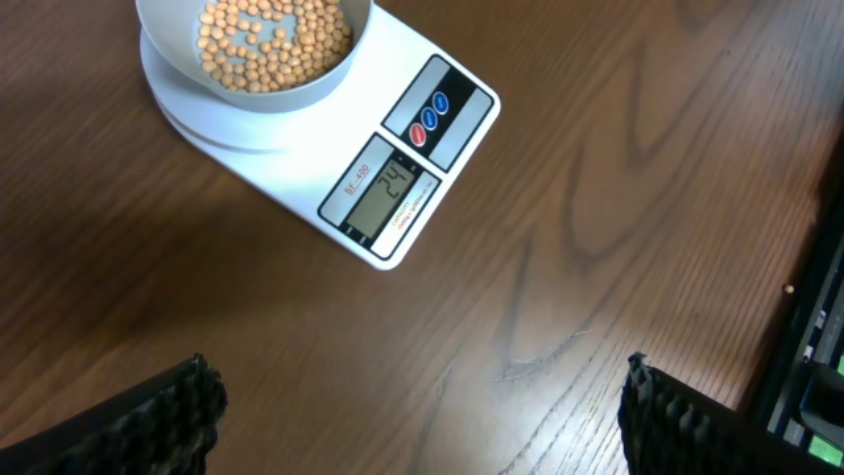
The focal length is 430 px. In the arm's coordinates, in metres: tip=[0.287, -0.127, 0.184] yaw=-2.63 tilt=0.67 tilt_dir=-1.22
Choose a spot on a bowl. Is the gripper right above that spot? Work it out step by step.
Bowl: at (174, 28)
Going straight down, the gripper lands at: (386, 349)
Offset right in the image ~ -0.124 m
Offset up in the image ~ 0.173 m
Image right, in the arm's axes = (cos(yaw), sin(yaw)) = (cos(-2.63), sin(-2.63)) = (-0.872, -0.490)
Image up, in the arm's axes = (-sin(yaw), cos(yaw)) = (0.490, -0.872)
Move = offset right * image right + offset up * image up = -0.124 * (-0.872, -0.490) + 0.173 * (0.490, -0.872) = (0.193, -0.090) m
Goal = tip + move = (0.287, -0.127) + (0.193, -0.090) = (0.480, -0.217) m
Distance to move = sqrt(0.193**2 + (-0.090)**2) = 0.213 m
Lined up (within 0.02 m)? 0.213 >= 0.02, so no
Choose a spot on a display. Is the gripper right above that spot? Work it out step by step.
Display: at (388, 189)
Going straight down, the gripper lands at: (386, 349)
Offset right in the image ~ -0.003 m
Offset up in the image ~ 0.103 m
Image right, in the arm's axes = (cos(yaw), sin(yaw)) = (cos(-2.63), sin(-2.63)) = (-0.872, -0.490)
Image up, in the arm's axes = (-sin(yaw), cos(yaw)) = (0.490, -0.872)
Move = offset right * image right + offset up * image up = -0.003 * (-0.872, -0.490) + 0.103 * (0.490, -0.872) = (0.053, -0.088) m
Goal = tip + move = (0.287, -0.127) + (0.053, -0.088) = (0.340, -0.215) m
Distance to move = sqrt(0.053**2 + (-0.088)**2) = 0.103 m
Lined up (within 0.02 m)? 0.103 >= 0.02, so no
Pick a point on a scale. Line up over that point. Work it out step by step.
Scale: at (356, 158)
Going straight down, the gripper lands at: (386, 349)
Offset right in the image ~ -0.024 m
Offset up in the image ~ 0.121 m
Image right, in the arm's axes = (cos(yaw), sin(yaw)) = (cos(-2.63), sin(-2.63)) = (-0.872, -0.490)
Image up, in the arm's axes = (-sin(yaw), cos(yaw)) = (0.490, -0.872)
Move = offset right * image right + offset up * image up = -0.024 * (-0.872, -0.490) + 0.121 * (0.490, -0.872) = (0.080, -0.094) m
Goal = tip + move = (0.287, -0.127) + (0.080, -0.094) = (0.367, -0.221) m
Distance to move = sqrt(0.080**2 + (-0.094)**2) = 0.123 m
Already lined up (within 0.02 m)? 0.123 >= 0.02, so no
